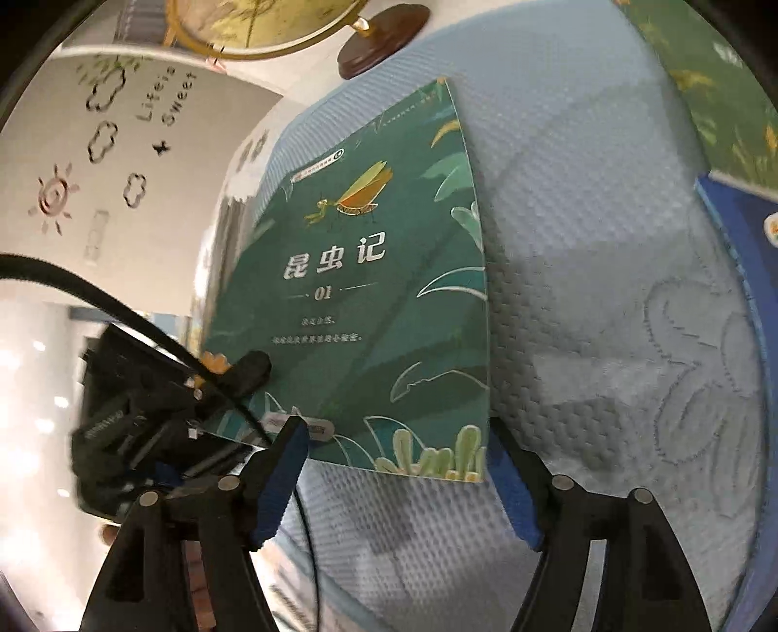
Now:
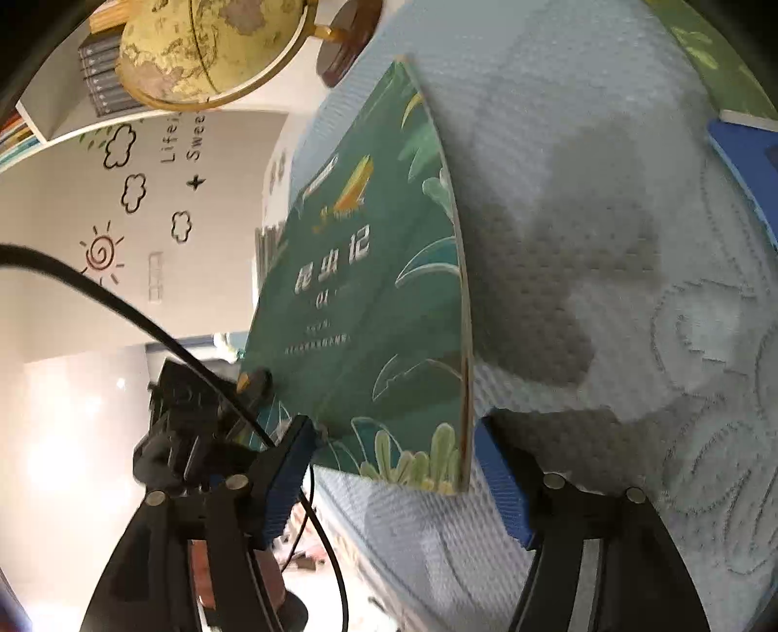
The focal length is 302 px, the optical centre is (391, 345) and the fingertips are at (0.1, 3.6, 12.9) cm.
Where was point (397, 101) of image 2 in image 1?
[430, 119]
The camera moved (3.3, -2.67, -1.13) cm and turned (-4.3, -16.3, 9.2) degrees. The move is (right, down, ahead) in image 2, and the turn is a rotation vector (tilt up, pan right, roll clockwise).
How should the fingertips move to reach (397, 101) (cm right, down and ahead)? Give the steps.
Same point in image 1: (430, 119)
Lens distortion: noticeable, but triangulation still works here
With the camera's turn undone = (430, 119) rotated by (4.3, 16.3, -9.2) degrees = (483, 53)
Disparity in x = 483 - 397 = 86 px
Pixels from centre = 483 - 391 = 92 px
Depth = (focal length * move right - pixels from centre * move ahead) / disparity = (302 * 3.3 - 92 * (-1.13)) / 86 = (996.6 - (-103.96)) / 86 = 1100.56 / 86 = 12.8 cm
Right of the camera ~ 0.3 cm
Down from the camera ~ -13.7 cm
From the fingertips = (right, down, depth) - fingertips = (0.3, -13.7, 12.8) - (0.1, 3.6, 12.9) = (0.2, -17.3, -0.1) cm
If I closed now, would that point be between the fingertips? no
